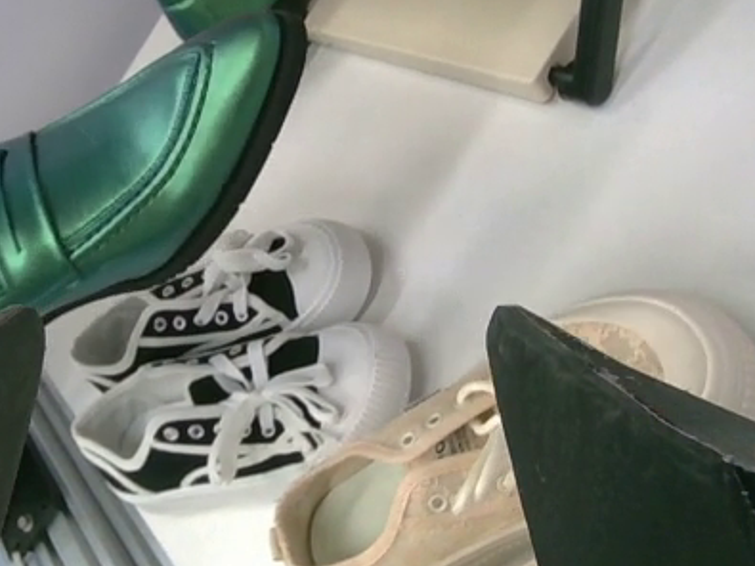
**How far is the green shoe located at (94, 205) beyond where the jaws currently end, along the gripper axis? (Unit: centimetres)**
13.9

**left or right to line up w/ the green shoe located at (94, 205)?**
left

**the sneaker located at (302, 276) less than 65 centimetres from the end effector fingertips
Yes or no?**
yes

